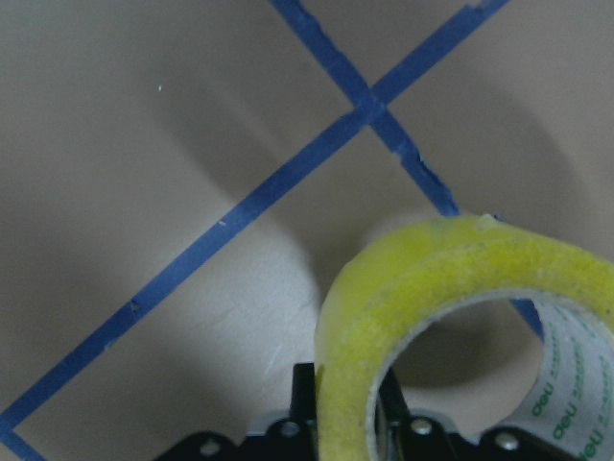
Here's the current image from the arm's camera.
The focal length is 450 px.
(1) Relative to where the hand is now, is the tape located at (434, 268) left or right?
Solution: Right.
